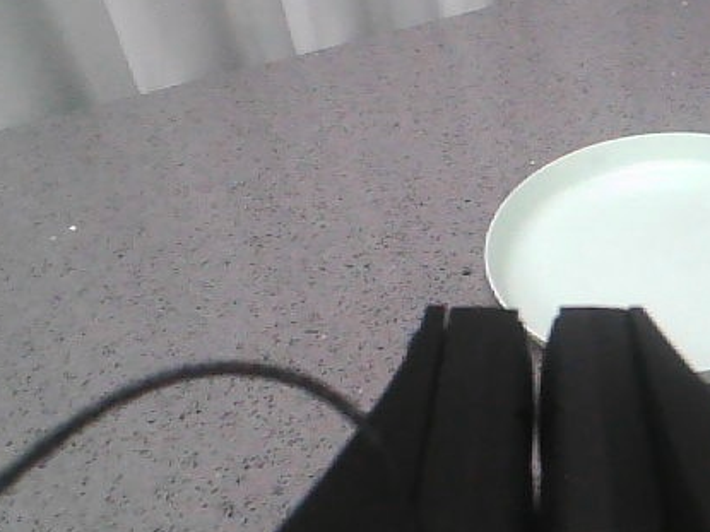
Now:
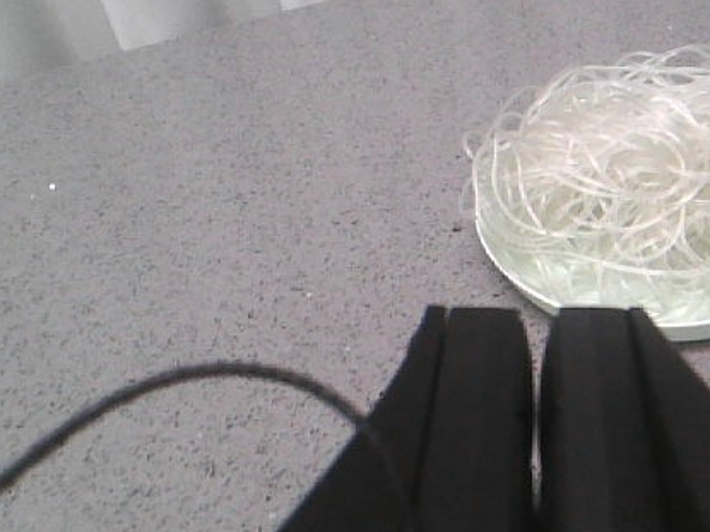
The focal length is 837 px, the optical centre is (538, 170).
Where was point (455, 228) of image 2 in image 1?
[466, 271]
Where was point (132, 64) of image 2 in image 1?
[150, 106]
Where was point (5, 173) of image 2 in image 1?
[27, 214]
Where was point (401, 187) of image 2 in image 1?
[412, 230]
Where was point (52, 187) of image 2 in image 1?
[72, 228]
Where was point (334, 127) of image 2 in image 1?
[347, 170]
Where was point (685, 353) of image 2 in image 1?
hidden
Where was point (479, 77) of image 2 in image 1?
[488, 122]
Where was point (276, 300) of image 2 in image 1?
[291, 342]
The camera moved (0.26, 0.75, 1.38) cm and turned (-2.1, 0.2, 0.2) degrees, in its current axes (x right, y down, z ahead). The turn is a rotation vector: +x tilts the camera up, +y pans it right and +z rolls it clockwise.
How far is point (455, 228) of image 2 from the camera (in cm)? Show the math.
In image 1: (466, 271)
Lens distortion: small
Without the rotation = (466, 271) rotated by (2.1, -0.2, -0.2) degrees = (464, 240)
Disparity in y = 240 - 228 = 12 px
Pixels from centre = 240 - 170 = 70 px
Depth = (focal length × move down - pixels from centre × move ahead) / disparity = (837 × 0.75 - 70 × 1.38) / 12 = (627.75 - 96.6) / 12 = 531.15 / 12 = 44.3 cm
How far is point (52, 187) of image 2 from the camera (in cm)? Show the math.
In image 1: (72, 228)
Lens distortion: small
Without the rotation = (72, 228) rotated by (2.1, -0.2, -0.2) degrees = (69, 199)
Disparity in x = 69 - 52 = 17 px
Pixels from centre = 69 - 538 = -469 px
Depth = (focal length × move right - pixels from centre × move ahead) / disparity = (837 × 0.26 - (-469) × 1.38) / 17 = (217.62 - (-647.22)) / 17 = 864.84 / 17 = 50.9 cm
